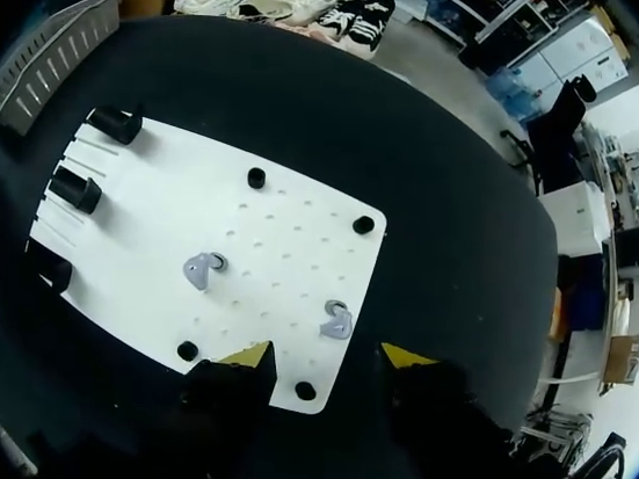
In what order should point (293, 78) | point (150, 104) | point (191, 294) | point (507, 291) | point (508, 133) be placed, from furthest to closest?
1. point (508, 133)
2. point (507, 291)
3. point (293, 78)
4. point (150, 104)
5. point (191, 294)

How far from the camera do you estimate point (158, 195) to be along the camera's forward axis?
14.2 centimetres

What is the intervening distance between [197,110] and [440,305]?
269mm

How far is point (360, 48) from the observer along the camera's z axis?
516 mm

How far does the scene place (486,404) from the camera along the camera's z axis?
188 millimetres

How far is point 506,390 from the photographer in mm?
200

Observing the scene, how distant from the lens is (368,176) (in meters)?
0.195

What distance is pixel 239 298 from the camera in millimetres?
145

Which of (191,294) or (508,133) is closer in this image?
(191,294)

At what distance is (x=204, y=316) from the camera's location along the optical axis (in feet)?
0.450

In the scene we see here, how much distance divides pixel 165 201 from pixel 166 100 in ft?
0.351

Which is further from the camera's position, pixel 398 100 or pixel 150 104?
pixel 398 100

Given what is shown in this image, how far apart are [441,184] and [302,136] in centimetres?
14.1

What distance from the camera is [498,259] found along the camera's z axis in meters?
0.224

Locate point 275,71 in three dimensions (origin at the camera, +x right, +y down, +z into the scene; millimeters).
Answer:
(-44, -165, 196)

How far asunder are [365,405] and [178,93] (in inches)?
12.29

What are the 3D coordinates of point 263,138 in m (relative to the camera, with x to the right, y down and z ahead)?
(-0.044, -0.080, 0.178)
